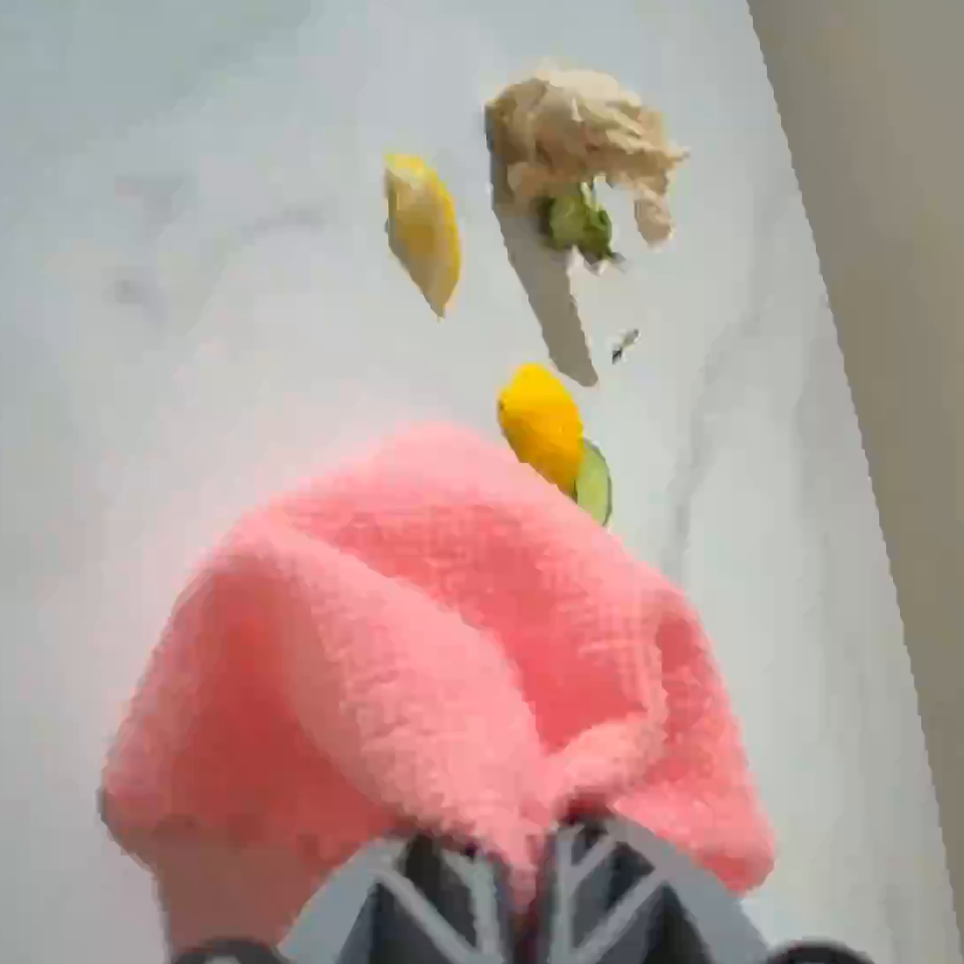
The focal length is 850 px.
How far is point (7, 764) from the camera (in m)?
0.107
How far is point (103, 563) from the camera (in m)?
0.126
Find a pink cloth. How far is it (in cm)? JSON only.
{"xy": [437, 638], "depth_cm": 11.8}
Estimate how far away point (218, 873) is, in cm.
12.5
